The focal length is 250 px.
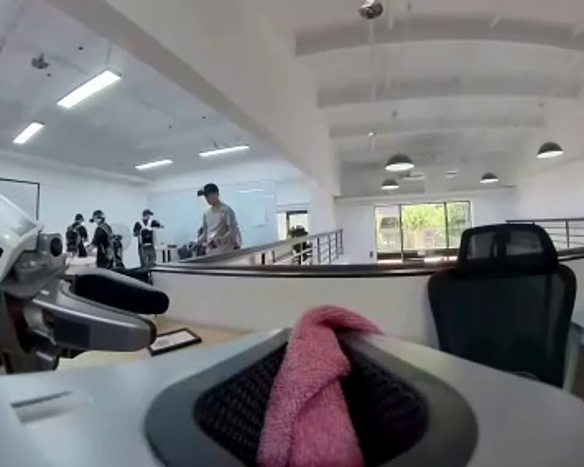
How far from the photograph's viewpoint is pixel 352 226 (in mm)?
5770

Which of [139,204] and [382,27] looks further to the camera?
[139,204]

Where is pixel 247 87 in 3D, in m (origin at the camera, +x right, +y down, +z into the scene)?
(-0.424, -1.300, 2.018)

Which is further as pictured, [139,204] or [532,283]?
[139,204]

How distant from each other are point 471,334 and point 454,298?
0.449 feet

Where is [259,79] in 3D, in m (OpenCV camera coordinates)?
(-0.360, -1.536, 2.232)

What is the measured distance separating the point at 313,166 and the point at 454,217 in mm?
3786

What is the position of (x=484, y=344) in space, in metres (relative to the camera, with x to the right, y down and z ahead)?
(0.627, 0.386, 0.653)

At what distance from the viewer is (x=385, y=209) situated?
18.509 ft

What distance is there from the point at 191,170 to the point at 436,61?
19.515ft

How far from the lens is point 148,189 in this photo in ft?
21.689

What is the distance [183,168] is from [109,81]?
13.790ft

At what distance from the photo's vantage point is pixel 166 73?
52.50 inches

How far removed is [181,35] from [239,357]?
1.780m

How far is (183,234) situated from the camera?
20.524 feet

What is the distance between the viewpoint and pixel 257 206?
5862 millimetres

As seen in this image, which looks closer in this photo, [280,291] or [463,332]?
[463,332]

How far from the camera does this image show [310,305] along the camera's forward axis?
0.958 meters

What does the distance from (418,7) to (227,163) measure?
5.106 m

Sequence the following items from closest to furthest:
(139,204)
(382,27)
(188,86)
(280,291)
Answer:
1. (280,291)
2. (188,86)
3. (382,27)
4. (139,204)

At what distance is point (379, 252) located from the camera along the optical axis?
5.655 meters

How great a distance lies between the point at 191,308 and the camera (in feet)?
3.733

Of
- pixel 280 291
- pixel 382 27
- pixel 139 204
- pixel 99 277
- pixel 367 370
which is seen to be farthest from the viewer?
pixel 139 204
